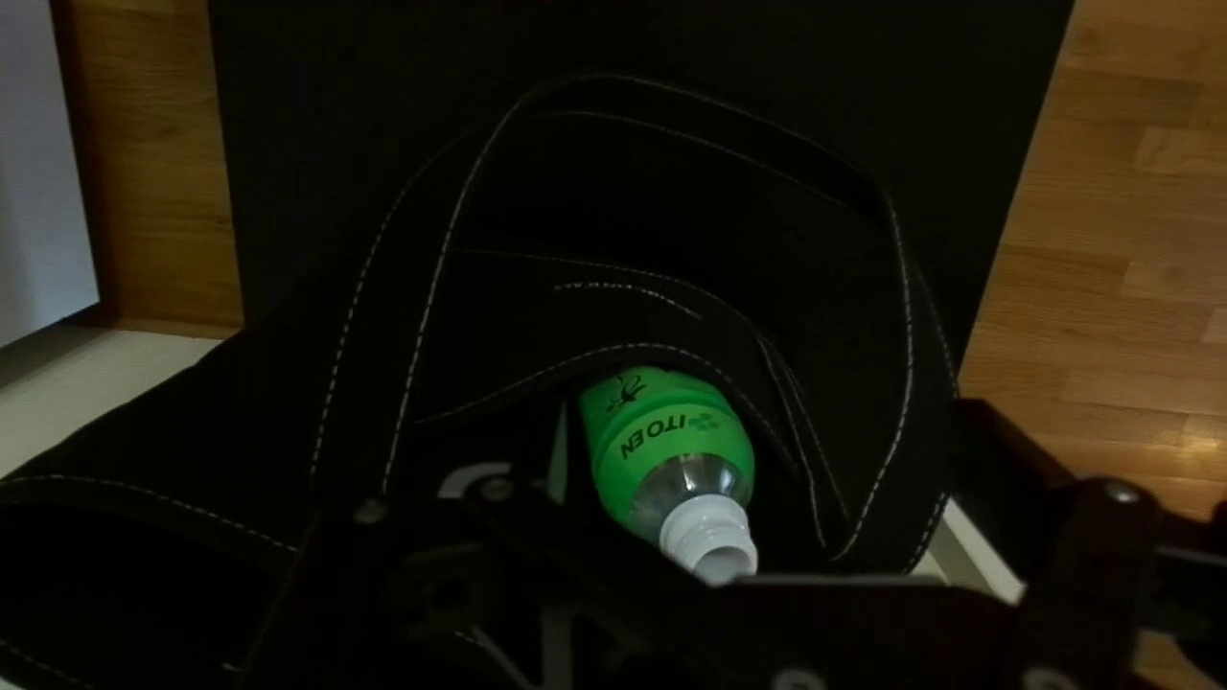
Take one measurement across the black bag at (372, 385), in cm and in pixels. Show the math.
Actual size ~ 35.8 cm
Endpoints: (67, 438), (927, 291)
Apparent size = sqrt((927 - 67)**2 + (438 - 291)**2) = 872 px
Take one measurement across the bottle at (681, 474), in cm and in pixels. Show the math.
Actual size ~ 6.0 cm
Endpoints: (597, 493), (753, 459)
Apparent size = sqrt((753 - 597)**2 + (493 - 459)**2) = 160 px
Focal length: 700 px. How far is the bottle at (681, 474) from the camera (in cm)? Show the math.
Depth = focal length * actual size / apparent size = 700 * 6.0 / 160 = 26.2 cm
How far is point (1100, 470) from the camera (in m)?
1.079
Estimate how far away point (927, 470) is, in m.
0.268
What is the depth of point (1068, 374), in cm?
102.1
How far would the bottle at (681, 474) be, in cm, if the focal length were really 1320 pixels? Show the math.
Depth = focal length * actual size / apparent size = 1320 * 6.0 / 160 = 49.5 cm
